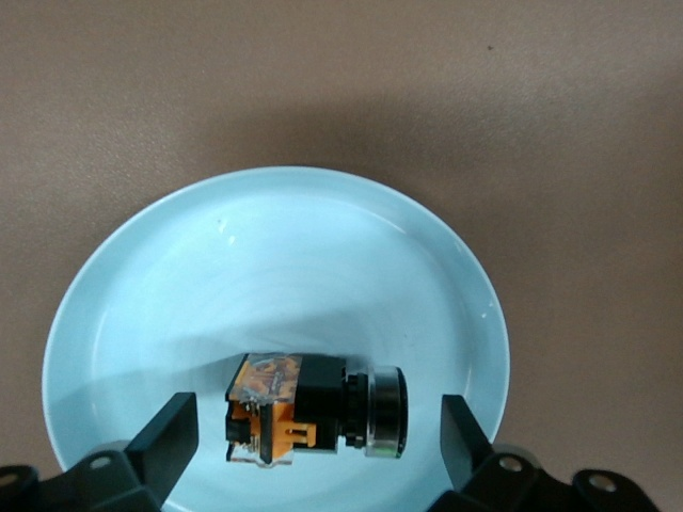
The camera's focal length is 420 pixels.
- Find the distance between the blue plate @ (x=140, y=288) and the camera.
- 162 mm
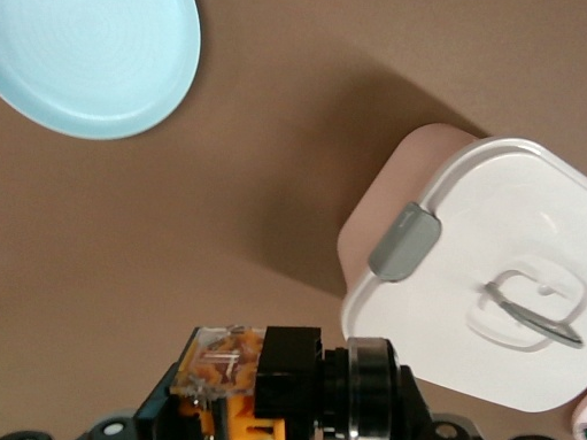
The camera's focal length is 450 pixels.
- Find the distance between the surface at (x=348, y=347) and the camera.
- 140 mm
